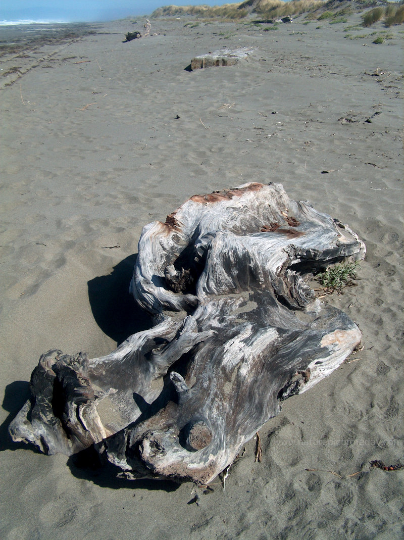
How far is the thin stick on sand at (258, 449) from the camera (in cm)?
235.2
